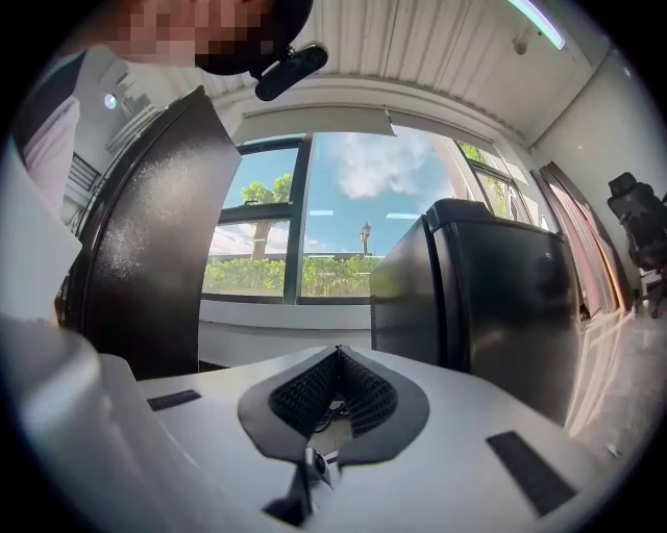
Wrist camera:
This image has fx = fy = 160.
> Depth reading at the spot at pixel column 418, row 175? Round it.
Maybe 124 centimetres.
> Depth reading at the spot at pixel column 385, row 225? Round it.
Maybe 111 centimetres.
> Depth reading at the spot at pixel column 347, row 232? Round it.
Maybe 107 centimetres.
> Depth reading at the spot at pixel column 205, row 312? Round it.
Maybe 59 centimetres.
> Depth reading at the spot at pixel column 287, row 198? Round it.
Maybe 111 centimetres.
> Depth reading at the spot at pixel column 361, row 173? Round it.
Maybe 119 centimetres.
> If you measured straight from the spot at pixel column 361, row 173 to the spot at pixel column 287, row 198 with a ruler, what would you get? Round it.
Looks like 64 centimetres.
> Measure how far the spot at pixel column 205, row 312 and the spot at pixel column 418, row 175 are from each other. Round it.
Estimated: 184 centimetres.
